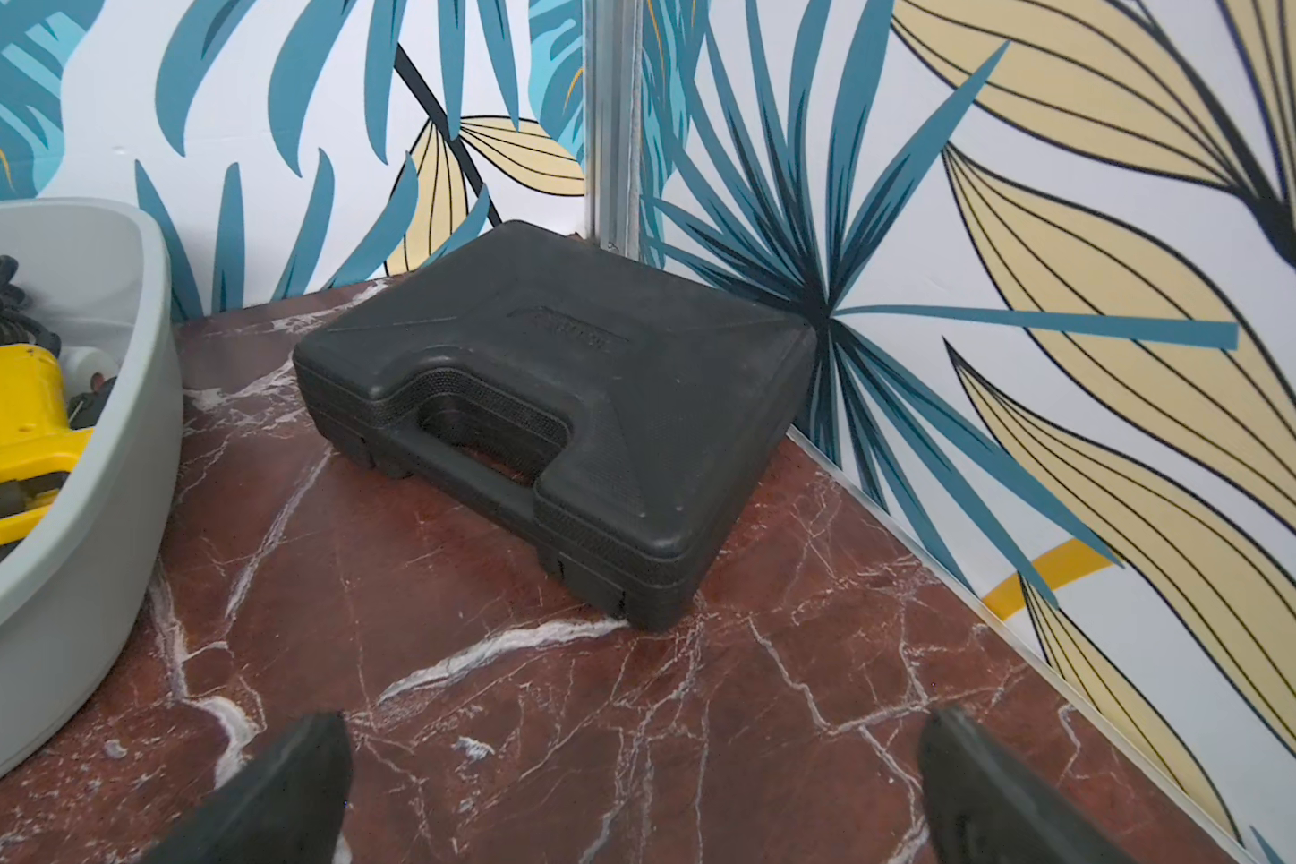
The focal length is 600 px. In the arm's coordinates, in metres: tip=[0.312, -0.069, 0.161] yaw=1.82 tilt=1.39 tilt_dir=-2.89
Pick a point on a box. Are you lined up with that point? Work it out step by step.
Box: pixel (19, 613)
Spot straight below the gripper: below the image
Gap right in the image ≈ -0.187 m
Gap up in the image ≈ 0.063 m
Image right, in the arm's axes = (cos(yaw), sin(yaw)) = (cos(1.82), sin(1.82)) = (-0.247, 0.969)
Image up, in the arm's axes = (-sin(yaw), cos(yaw)) = (-0.969, -0.247)
Move = gap right · image right + gap up · image up = -0.187 · (-0.247, 0.969) + 0.063 · (-0.969, -0.247) = (-0.015, -0.197) m
New position = tip + move = (0.312, -0.069) + (-0.015, -0.197) = (0.297, -0.266) m
Distance to move = √((-0.015)² + (-0.197)²) = 0.198 m
Lined up (within 0.02 m)? 0.198 ≥ 0.02, so no
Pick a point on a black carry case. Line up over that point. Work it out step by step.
Black carry case: pixel (567, 390)
Spot straight below the gripper: below the image
Gap right in the image ≈ -0.031 m
Gap up in the image ≈ 0.189 m
Image right, in the arm's axes = (cos(yaw), sin(yaw)) = (cos(1.82), sin(1.82)) = (-0.247, 0.969)
Image up, in the arm's axes = (-sin(yaw), cos(yaw)) = (-0.969, -0.247)
Move = gap right · image right + gap up · image up = -0.031 · (-0.247, 0.969) + 0.189 · (-0.969, -0.247) = (-0.175, -0.077) m
New position = tip + move = (0.312, -0.069) + (-0.175, -0.077) = (0.137, -0.146) m
Distance to move = √((-0.175)² + (-0.077)²) = 0.191 m
Lined up before the move (within 0.02 m)? 0.191 ≥ 0.02, so no
